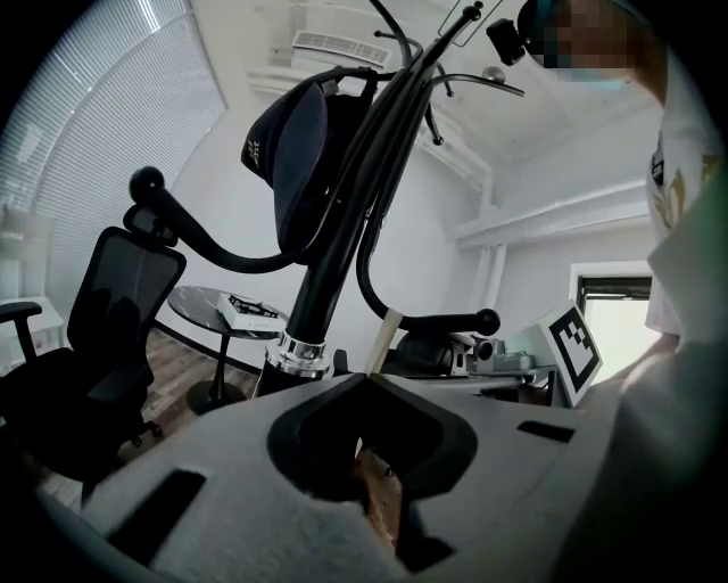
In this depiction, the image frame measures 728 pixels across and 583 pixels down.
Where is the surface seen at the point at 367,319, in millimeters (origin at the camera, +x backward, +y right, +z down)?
(-1603, 34, 280)

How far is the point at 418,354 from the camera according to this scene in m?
0.606

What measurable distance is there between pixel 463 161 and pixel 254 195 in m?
2.158

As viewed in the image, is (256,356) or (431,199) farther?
(431,199)

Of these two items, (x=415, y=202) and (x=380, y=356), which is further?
(x=415, y=202)

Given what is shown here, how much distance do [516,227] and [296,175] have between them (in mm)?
1753

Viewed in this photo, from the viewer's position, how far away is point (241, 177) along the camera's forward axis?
1269mm

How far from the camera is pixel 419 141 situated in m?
1.392

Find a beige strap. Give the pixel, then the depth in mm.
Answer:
(388,334), 117 mm

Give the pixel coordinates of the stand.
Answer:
(421,68)

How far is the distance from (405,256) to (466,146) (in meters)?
1.365

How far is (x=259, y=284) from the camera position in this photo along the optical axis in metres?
1.373

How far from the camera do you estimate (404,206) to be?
1.658 metres

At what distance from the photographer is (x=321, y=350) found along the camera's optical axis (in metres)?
0.130

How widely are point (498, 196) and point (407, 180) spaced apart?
3.528 feet

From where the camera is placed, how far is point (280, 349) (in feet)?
0.387

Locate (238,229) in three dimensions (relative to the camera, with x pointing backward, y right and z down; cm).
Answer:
(-130.0, -113.4, -54.3)

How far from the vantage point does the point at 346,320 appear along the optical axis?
1556 millimetres

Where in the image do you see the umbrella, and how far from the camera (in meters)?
(313, 285), 0.123 meters

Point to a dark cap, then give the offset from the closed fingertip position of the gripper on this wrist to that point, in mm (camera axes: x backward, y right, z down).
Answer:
(289,159), offset (21, -55, -136)

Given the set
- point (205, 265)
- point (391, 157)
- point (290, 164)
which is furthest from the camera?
point (205, 265)
